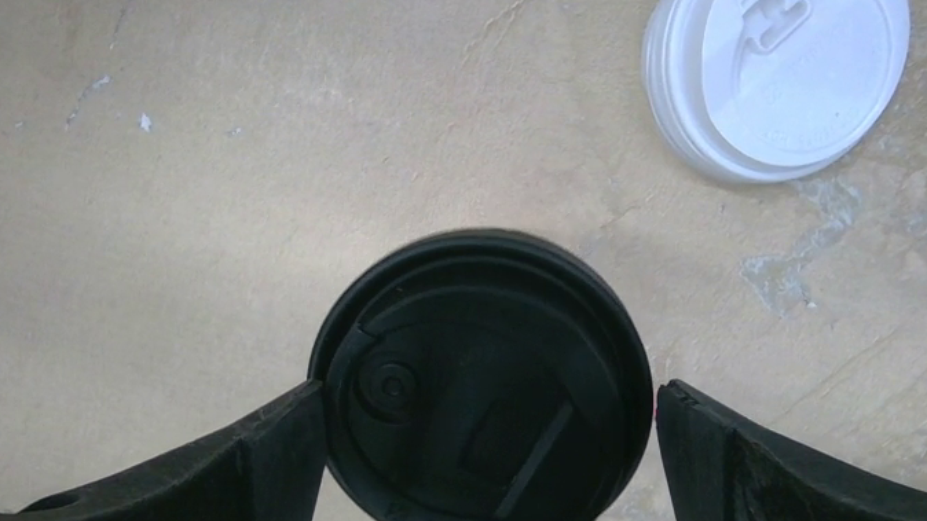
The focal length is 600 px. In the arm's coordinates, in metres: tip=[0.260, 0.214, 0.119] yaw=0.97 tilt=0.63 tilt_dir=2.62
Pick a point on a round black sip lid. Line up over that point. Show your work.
Round black sip lid: pixel (482, 391)
Spot straight below the gripper: (492, 392)
Gap right in the picture ≈ -0.002 m
Gap up in the picture ≈ 0.006 m
Picture right, in the arm's axes = (cos(yaw), sin(yaw)) = (cos(0.97), sin(0.97)) = (0.565, 0.825)
Picture up, in the arm's axes = (-sin(yaw), cos(yaw)) = (-0.825, 0.565)
Move = gap right · picture right + gap up · picture up = -0.002 · (0.565, 0.825) + 0.006 · (-0.825, 0.565) = (-0.006, 0.002) m
Target = tip + move = (0.260, 0.214) + (-0.006, 0.002) = (0.254, 0.216) m
Length of the move = √((-0.006)² + 0.002²) = 0.006 m
Lined up already (within 0.02 m)? 0.006 < 0.02, so yes
